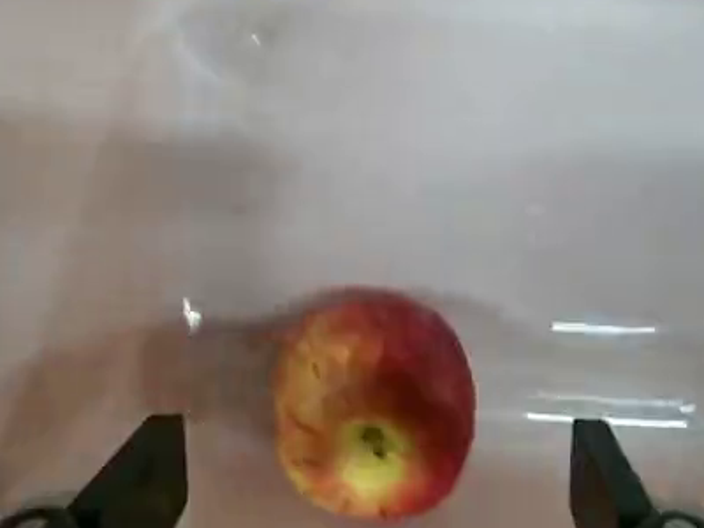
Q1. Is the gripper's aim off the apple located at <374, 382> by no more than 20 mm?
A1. yep

